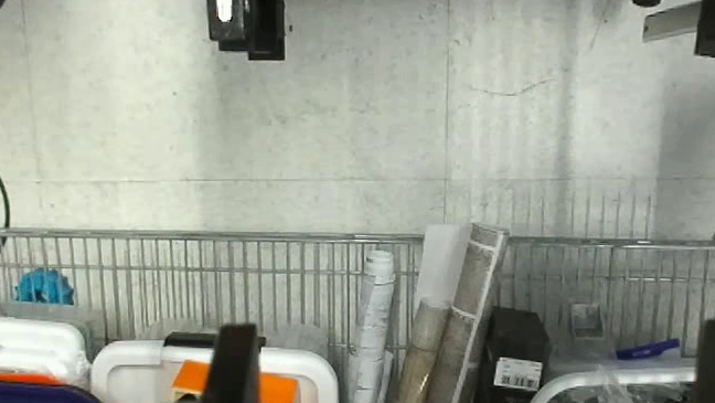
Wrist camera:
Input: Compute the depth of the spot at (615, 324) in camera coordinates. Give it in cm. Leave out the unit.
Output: 111.3
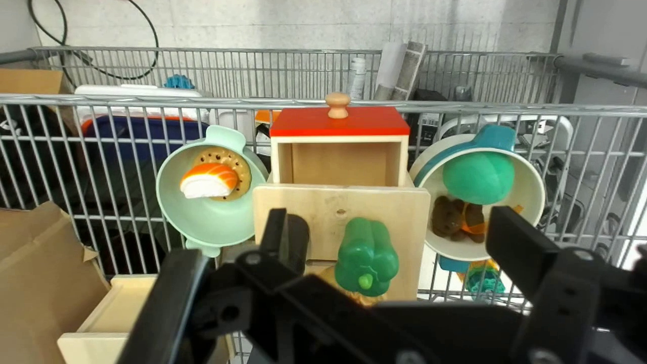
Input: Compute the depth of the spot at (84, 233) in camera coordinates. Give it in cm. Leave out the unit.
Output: 54.3
